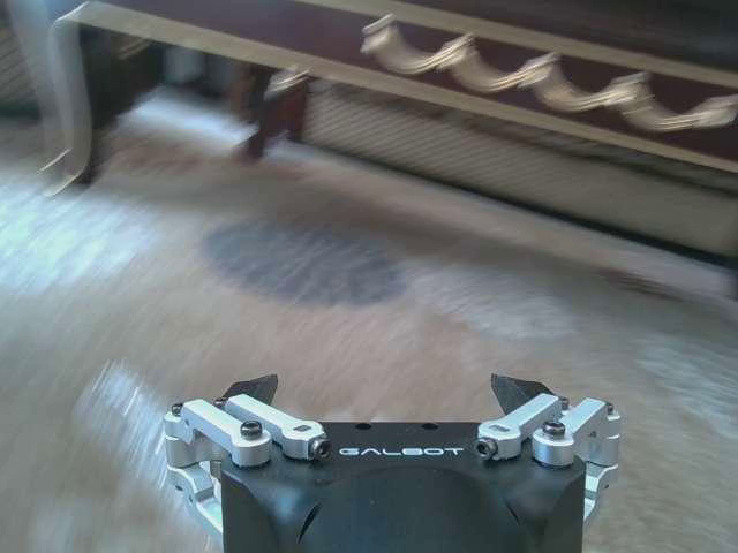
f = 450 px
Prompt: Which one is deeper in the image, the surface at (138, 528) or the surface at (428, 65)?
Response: The surface at (428, 65)

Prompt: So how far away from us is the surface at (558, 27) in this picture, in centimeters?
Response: 58cm

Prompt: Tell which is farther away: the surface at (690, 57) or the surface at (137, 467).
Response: The surface at (690, 57)

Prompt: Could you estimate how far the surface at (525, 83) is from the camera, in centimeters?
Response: 62cm

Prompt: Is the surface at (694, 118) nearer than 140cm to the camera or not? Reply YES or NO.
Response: YES

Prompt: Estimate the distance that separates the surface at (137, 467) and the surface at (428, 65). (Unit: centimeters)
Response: 61cm

